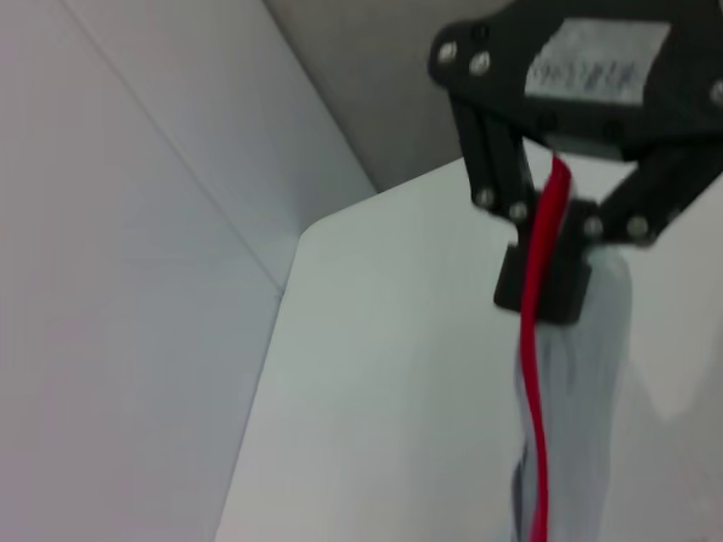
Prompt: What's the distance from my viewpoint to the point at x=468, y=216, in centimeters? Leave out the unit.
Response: 65.8

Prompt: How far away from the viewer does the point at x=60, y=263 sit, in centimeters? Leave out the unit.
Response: 45.0

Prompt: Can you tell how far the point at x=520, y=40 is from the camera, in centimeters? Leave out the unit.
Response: 11.7

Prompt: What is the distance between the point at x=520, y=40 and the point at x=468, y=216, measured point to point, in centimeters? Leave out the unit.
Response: 54.5

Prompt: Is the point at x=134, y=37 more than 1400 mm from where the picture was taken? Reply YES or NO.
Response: NO

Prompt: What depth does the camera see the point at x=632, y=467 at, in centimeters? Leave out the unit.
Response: 39.1

